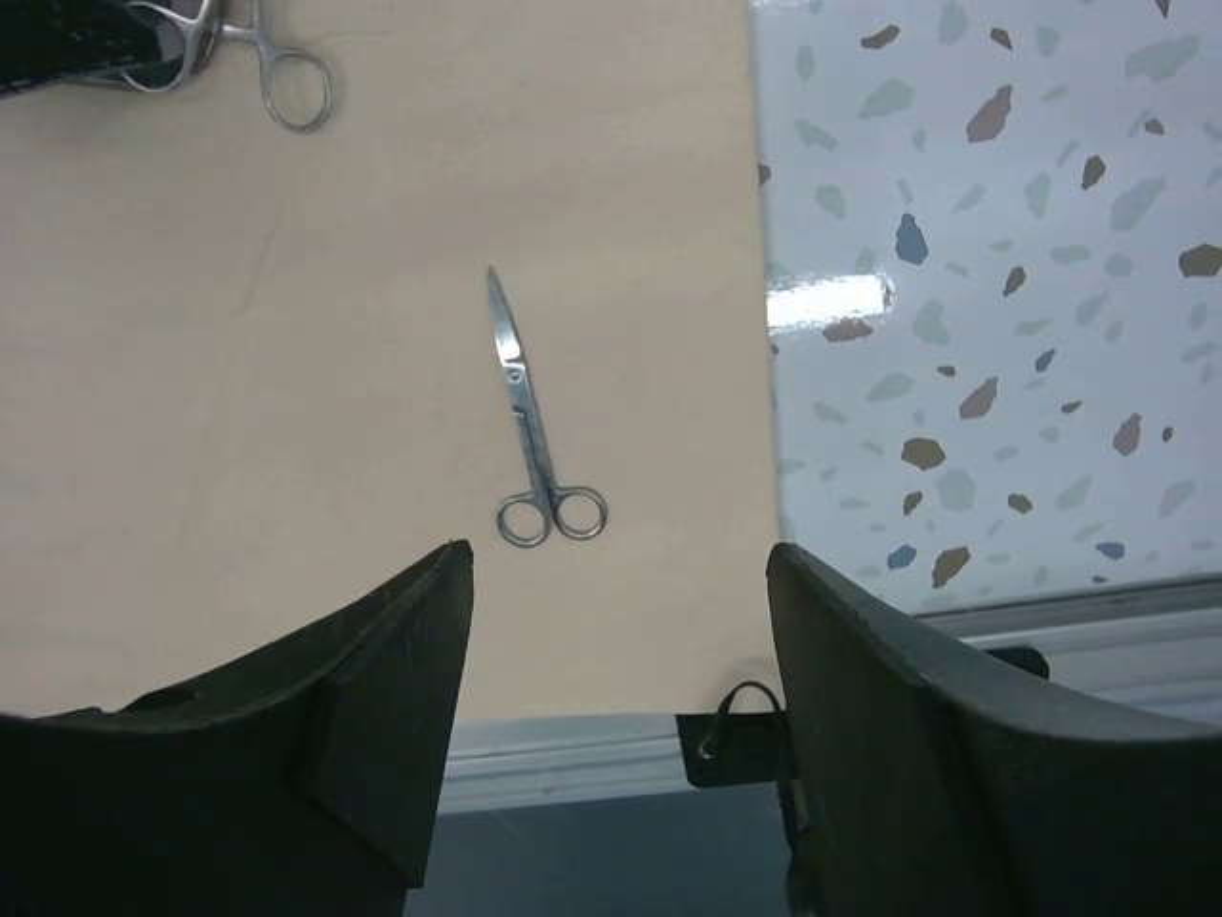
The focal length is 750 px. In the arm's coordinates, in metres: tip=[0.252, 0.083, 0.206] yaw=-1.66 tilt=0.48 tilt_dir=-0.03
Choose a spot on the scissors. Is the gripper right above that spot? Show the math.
Scissors: at (535, 430)
Spot straight below the gripper: (638, 338)
Offset right in the image ≈ -0.048 m
Offset up in the image ≈ -0.044 m
Image right, in the arm's axes = (cos(yaw), sin(yaw)) = (cos(-1.66), sin(-1.66)) = (-0.089, -0.996)
Image up, in the arm's axes = (-sin(yaw), cos(yaw)) = (0.996, -0.089)
Move = offset right × image right + offset up × image up = -0.048 × (-0.089, -0.996) + (-0.044) × (0.996, -0.089) = (-0.040, 0.052) m
Goal = tip + move = (0.252, 0.083) + (-0.040, 0.052) = (0.212, 0.135) m
Distance to move = √((-0.040)² + 0.052²) = 0.066 m
Lined up (within 0.02 m)? 0.066 ≥ 0.02, so no
